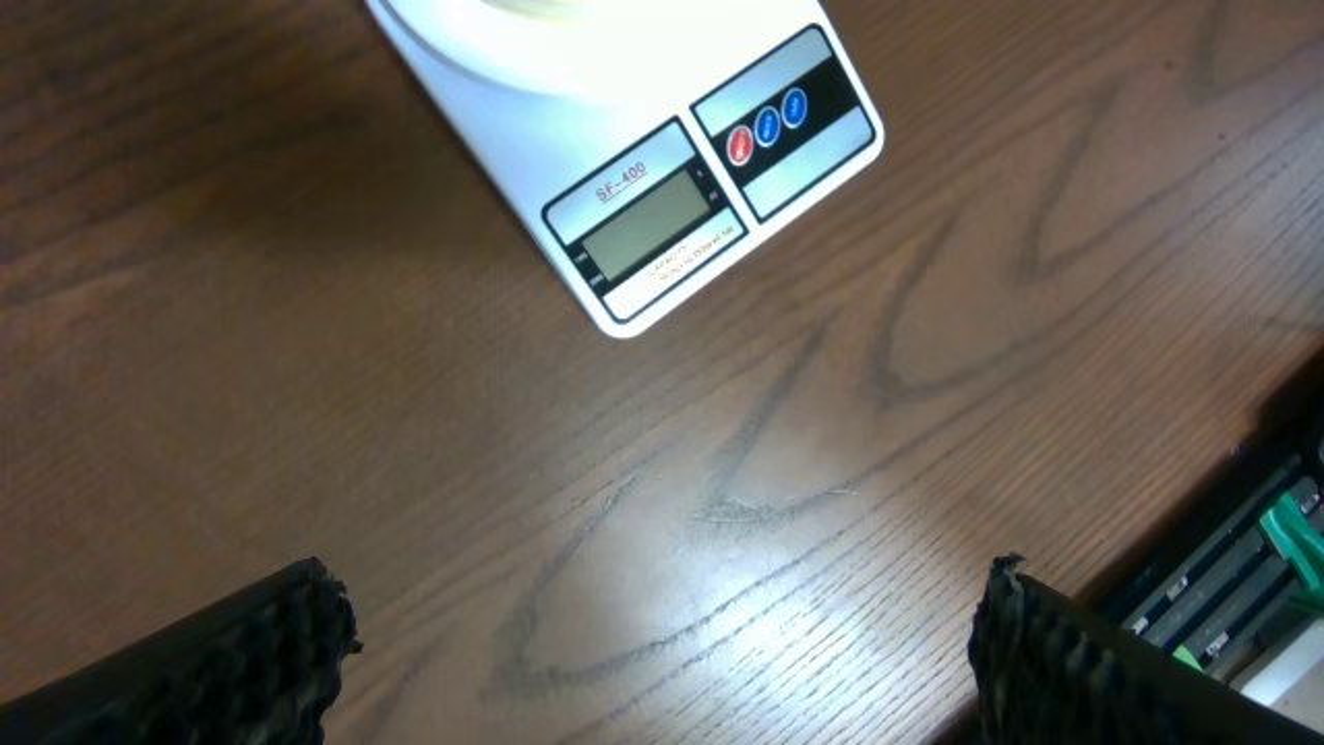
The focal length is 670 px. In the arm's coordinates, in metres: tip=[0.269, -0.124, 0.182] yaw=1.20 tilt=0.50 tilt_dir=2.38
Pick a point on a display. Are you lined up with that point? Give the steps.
Display: pixel (636, 230)
Spot straight below the gripper: (570, 453)
Error right in the picture ≈ 0.023 m
Error up in the picture ≈ 0.090 m
Picture right, in the arm's axes = (cos(yaw), sin(yaw)) = (cos(1.20), sin(1.20)) = (0.362, 0.932)
Picture up, in the arm's axes = (-sin(yaw), cos(yaw)) = (-0.932, 0.362)
Move = error right · picture right + error up · picture up = 0.023 · (0.362, 0.932) + 0.090 · (-0.932, 0.362) = (-0.076, 0.054) m
Goal = tip + move = (0.269, -0.124) + (-0.076, 0.054) = (0.193, -0.070) m
Length of the move = √((-0.076)² + 0.054²) = 0.093 m
Lined up (within 0.02 m)? 0.093 ≥ 0.02, so no
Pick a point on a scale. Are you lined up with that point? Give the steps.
Scale: pixel (665, 125)
Spot straight below the gripper: (570, 453)
Error right in the picture ≈ 0.034 m
Error up in the picture ≈ 0.131 m
Picture right, in the arm's axes = (cos(yaw), sin(yaw)) = (cos(1.20), sin(1.20)) = (0.362, 0.932)
Picture up, in the arm's axes = (-sin(yaw), cos(yaw)) = (-0.932, 0.362)
Move = error right · picture right + error up · picture up = 0.034 · (0.362, 0.932) + 0.131 · (-0.932, 0.362) = (-0.110, 0.079) m
Goal = tip + move = (0.269, -0.124) + (-0.110, 0.079) = (0.159, -0.045) m
Length of the move = √((-0.110)² + 0.079²) = 0.135 m
Lined up (within 0.02 m)? 0.135 ≥ 0.02, so no
